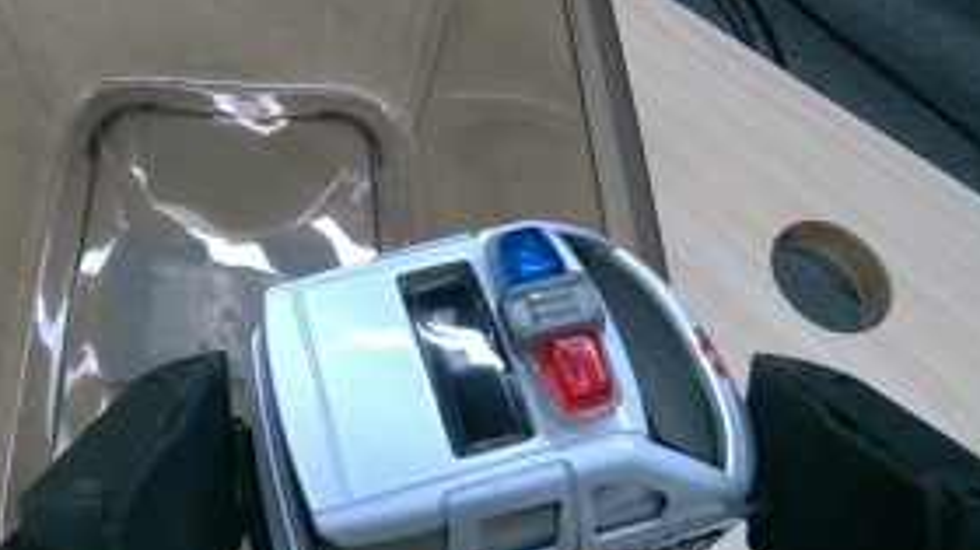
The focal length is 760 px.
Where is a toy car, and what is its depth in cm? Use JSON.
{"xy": [502, 439], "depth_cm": 7.4}
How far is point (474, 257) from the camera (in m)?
0.09
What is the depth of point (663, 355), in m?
0.09
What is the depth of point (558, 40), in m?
0.15
